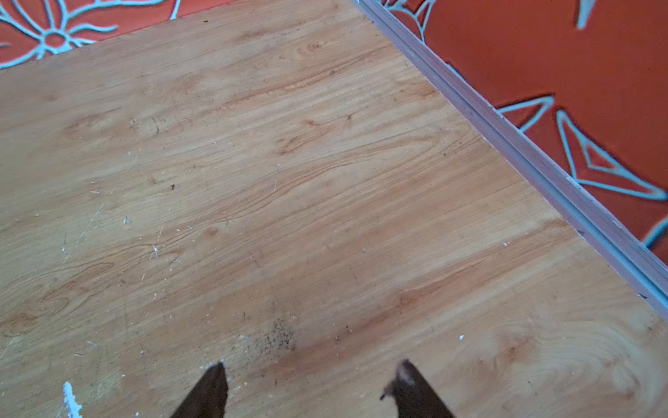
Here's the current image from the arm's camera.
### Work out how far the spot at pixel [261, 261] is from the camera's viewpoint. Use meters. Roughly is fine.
0.24

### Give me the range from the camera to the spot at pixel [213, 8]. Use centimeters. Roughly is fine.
42

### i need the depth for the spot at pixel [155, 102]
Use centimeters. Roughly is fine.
33

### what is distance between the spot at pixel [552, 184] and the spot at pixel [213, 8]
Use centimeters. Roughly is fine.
47

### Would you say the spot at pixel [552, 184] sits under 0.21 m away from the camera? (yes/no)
no

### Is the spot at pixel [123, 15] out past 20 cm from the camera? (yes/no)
yes

